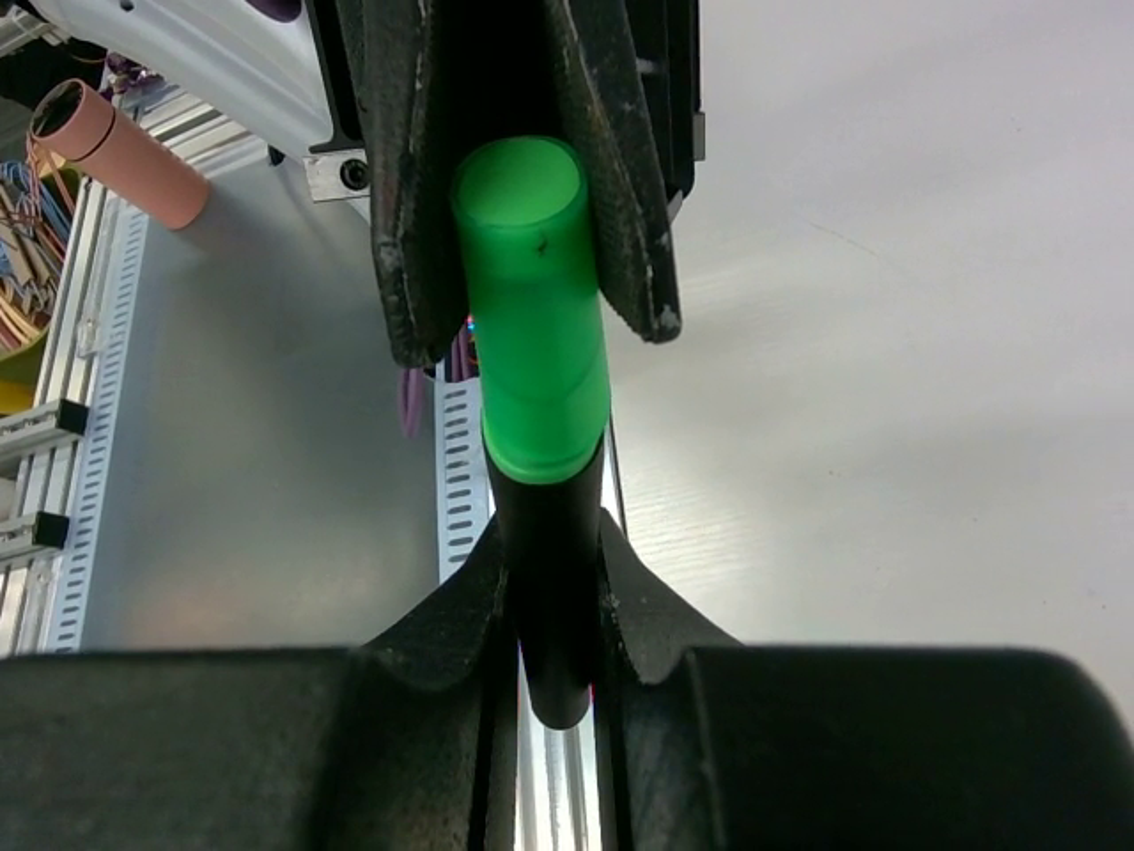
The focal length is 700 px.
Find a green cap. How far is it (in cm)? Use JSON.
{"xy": [521, 211], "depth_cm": 6.2}
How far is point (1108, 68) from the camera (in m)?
0.406
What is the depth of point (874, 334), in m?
0.406
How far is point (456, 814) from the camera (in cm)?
6.2
